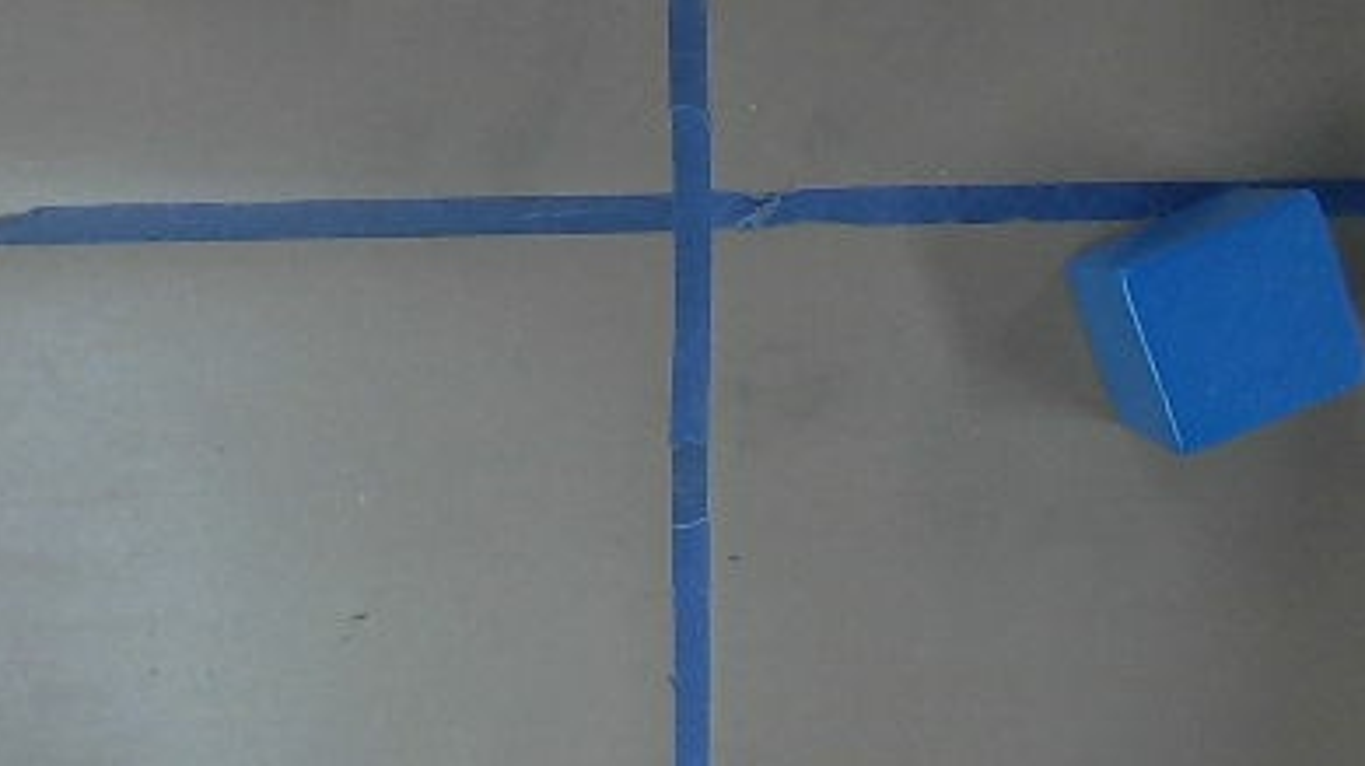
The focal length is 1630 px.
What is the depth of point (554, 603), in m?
0.457
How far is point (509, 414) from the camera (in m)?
0.444
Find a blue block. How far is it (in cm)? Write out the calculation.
Location: (1223, 320)
Endpoints: (1101, 360), (1342, 277)
Size in the image = sqrt((1342 - 1101)^2 + (360 - 277)^2) = 255 px
Physical size: about 5.9 cm
Depth = focal length * physical size / size in the image = 1630 * 5.9 / 255 = 37.7 cm
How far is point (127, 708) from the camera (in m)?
0.467
